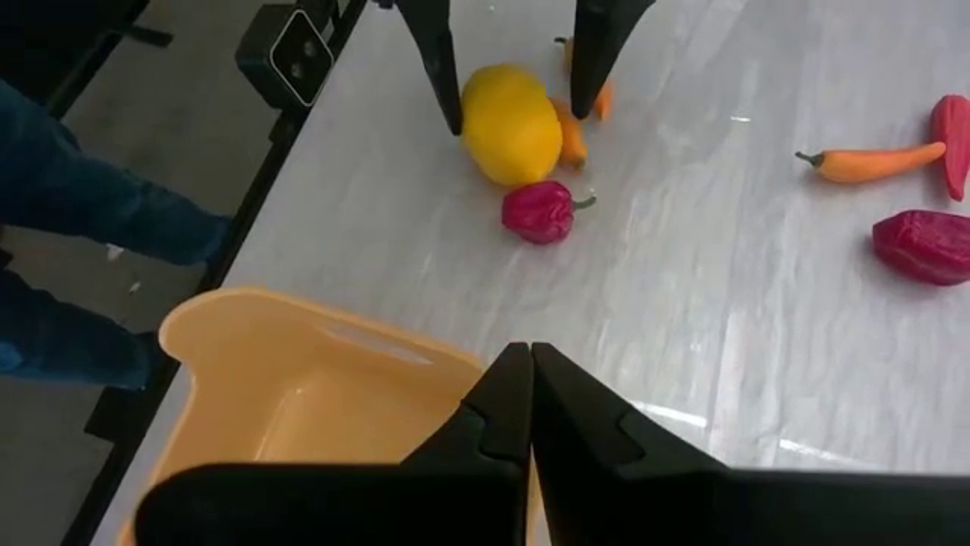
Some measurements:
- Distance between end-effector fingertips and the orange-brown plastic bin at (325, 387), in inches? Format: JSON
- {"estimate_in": 6}
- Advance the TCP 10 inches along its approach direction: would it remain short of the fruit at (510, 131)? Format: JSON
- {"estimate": false}
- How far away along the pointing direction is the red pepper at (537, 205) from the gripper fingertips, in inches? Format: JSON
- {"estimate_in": 6}
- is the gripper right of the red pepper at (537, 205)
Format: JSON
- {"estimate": false}
